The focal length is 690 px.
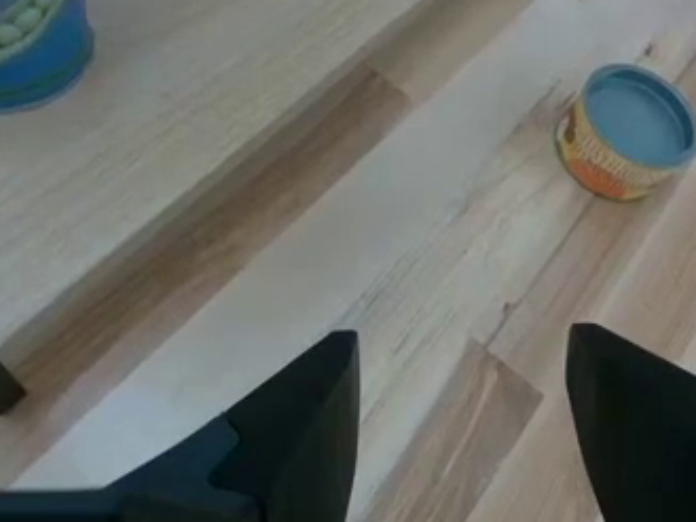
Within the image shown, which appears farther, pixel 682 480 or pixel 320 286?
pixel 320 286

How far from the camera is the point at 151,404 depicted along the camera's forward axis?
0.854 ft

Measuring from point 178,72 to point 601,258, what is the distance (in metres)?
0.214

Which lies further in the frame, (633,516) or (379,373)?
(379,373)

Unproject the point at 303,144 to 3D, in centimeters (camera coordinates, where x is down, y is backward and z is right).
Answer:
(-5.5, -32.4, -2.0)

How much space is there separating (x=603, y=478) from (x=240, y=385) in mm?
196

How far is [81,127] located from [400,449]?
0.555 ft

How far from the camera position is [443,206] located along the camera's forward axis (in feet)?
1.068

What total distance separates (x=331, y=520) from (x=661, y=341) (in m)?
0.277

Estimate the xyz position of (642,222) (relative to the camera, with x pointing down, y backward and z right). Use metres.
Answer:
(-0.020, -0.346, 0.154)

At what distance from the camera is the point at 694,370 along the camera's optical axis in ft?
1.028

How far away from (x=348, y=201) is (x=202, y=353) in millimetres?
95

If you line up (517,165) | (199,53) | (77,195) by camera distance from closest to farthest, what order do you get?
(77,195) → (199,53) → (517,165)

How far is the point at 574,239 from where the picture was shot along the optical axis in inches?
13.09

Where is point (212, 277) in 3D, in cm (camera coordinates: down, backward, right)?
(0.7, -28.6, -5.5)

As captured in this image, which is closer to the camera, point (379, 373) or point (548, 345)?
point (379, 373)

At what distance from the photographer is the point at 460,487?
10.60 inches

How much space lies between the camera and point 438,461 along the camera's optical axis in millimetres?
272

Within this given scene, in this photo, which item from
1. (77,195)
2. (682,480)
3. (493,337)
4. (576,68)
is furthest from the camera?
(576,68)

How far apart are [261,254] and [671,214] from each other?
21.8 centimetres

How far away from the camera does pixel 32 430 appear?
24.9 centimetres

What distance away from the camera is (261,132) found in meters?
0.267

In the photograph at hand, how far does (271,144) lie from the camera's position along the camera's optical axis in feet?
1.050
